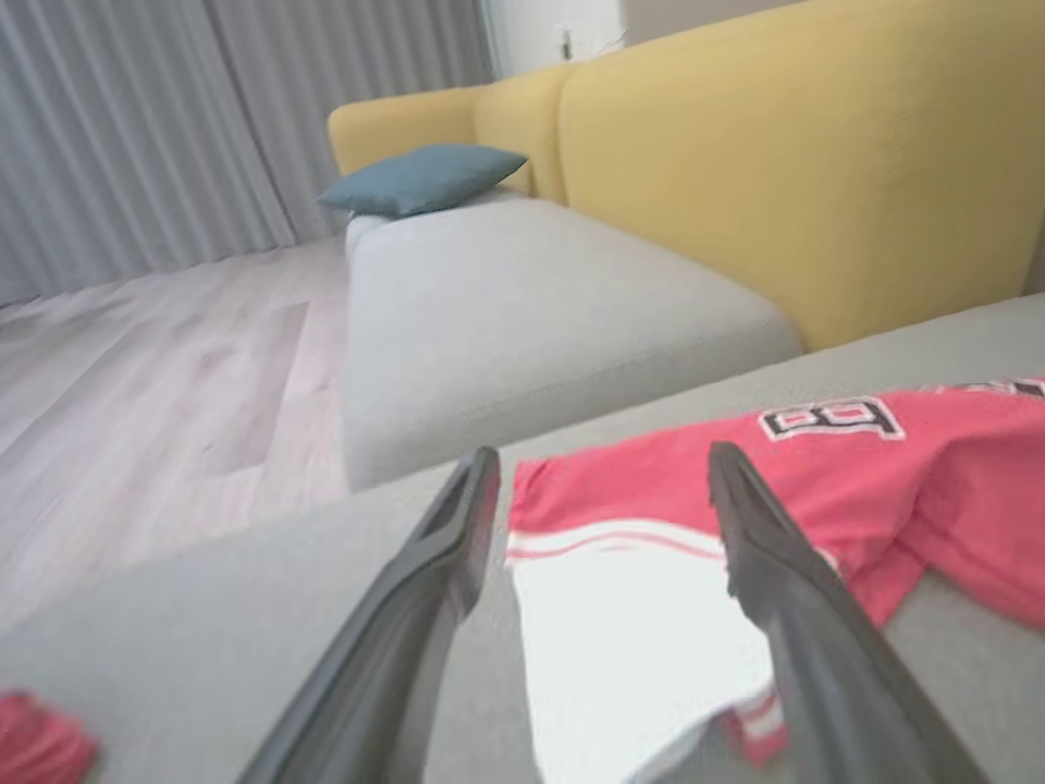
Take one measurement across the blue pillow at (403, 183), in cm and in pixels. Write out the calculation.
Physical span ≈ 65.0 cm
Opposite edges: (319, 200), (526, 159)
Span in pixels = √((526 - 319)² + (200 - 159)²) = 211 px
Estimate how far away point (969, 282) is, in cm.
64.3
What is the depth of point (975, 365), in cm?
41.8
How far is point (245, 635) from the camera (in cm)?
27.5
